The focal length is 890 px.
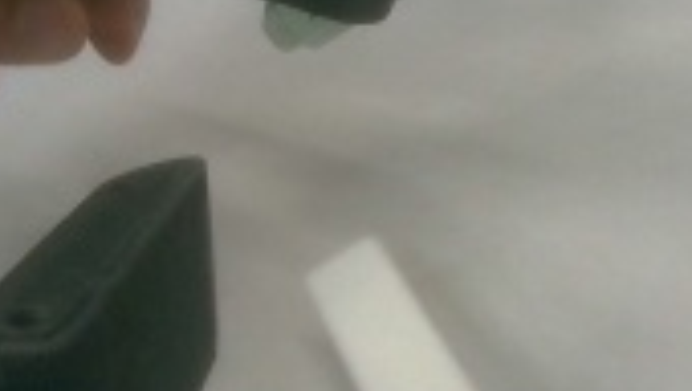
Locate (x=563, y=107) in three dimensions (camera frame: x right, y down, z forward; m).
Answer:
(0.057, -0.023, 0.226)

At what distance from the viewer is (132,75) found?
12.67 inches

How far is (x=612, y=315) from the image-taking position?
183 millimetres

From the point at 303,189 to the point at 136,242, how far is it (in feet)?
0.54

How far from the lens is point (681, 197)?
0.19m

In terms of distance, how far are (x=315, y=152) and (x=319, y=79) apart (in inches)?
1.26

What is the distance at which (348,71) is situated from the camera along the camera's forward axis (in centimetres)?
27.3

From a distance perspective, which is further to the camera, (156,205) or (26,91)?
(26,91)

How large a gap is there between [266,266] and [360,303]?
5.3cm

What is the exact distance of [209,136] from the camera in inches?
11.01

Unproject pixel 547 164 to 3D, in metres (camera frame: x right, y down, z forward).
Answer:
(0.050, -0.008, 0.217)

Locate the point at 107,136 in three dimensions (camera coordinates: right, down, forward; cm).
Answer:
(-7.8, -2.0, 30.2)

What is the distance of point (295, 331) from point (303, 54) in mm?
107

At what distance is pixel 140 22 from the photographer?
0.669 ft

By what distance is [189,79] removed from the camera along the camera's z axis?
0.30 m

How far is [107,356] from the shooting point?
7.5cm

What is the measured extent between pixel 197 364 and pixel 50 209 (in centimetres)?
20.5

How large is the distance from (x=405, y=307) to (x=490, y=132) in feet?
0.23

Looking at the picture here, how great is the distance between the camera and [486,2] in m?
0.27
